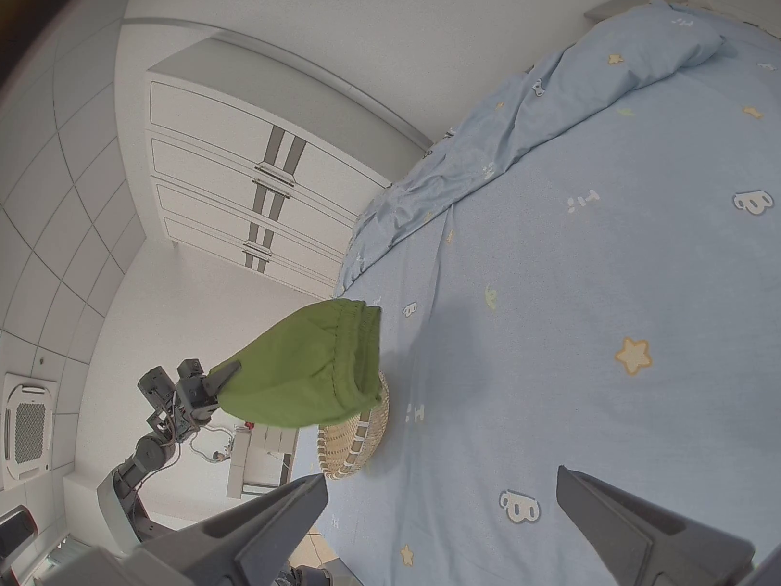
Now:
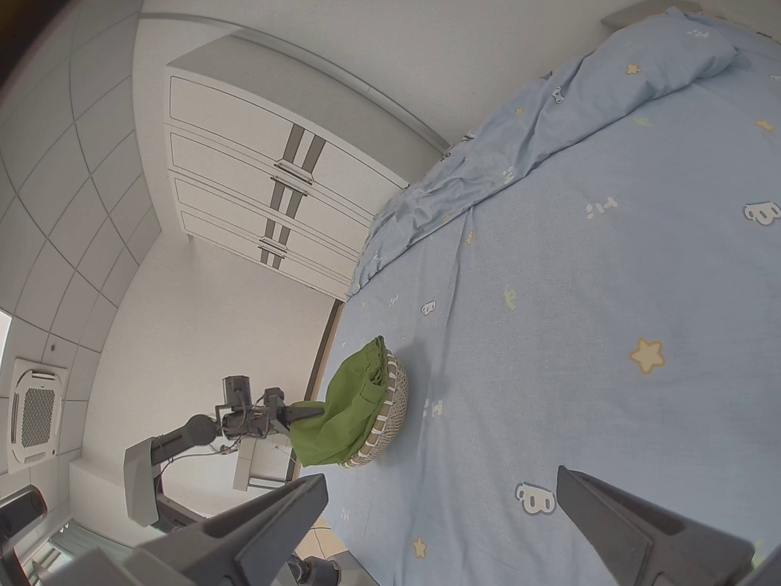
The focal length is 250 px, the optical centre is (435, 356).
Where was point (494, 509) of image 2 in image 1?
[478, 517]
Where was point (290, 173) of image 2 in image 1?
[271, 176]
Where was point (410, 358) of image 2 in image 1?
[392, 361]
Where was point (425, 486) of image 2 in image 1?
[410, 493]
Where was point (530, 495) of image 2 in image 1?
[514, 503]
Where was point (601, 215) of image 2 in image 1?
[583, 209]
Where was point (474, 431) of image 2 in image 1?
[457, 437]
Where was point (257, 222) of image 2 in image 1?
[240, 226]
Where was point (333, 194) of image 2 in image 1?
[315, 196]
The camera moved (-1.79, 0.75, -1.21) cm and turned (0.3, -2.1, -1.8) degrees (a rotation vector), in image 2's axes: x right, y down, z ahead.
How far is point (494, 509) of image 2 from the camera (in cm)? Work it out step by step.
Match in image 1: (478, 517)
Lens distortion: too large to triangulate
Depth by eye ≈ 28.7 cm
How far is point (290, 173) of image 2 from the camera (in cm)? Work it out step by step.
Match in image 1: (271, 176)
Lens distortion: too large to triangulate
Depth by eye ≈ 106.6 cm
